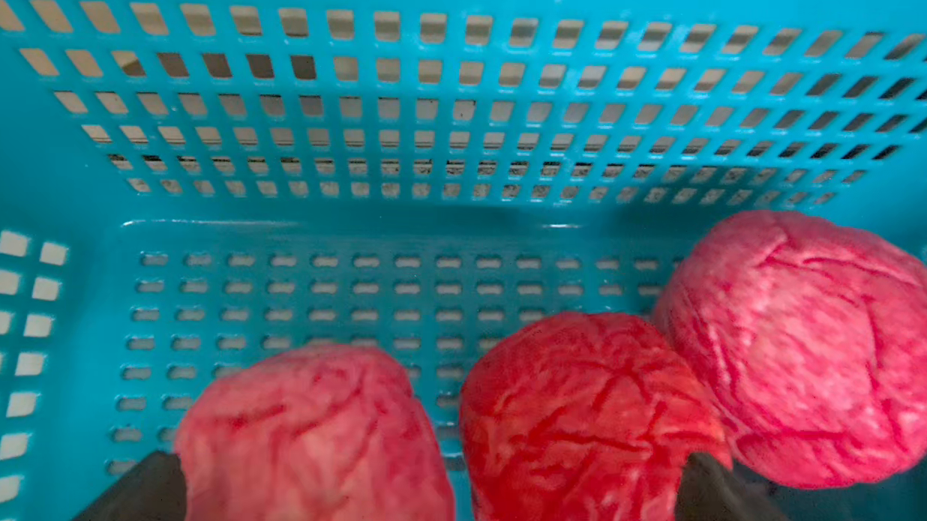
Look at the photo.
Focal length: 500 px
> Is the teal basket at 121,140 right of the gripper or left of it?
To bring the tool in line with the teal basket at 121,140, nudge it left.
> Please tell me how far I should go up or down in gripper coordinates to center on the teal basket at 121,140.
The up/down move of the end effector in its own frame that lines it up with the teal basket at 121,140 is 32mm up.
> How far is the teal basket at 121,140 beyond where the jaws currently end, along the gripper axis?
Depth-wise, along the approach, the teal basket at 121,140 lies in front of the fingers by 80mm.
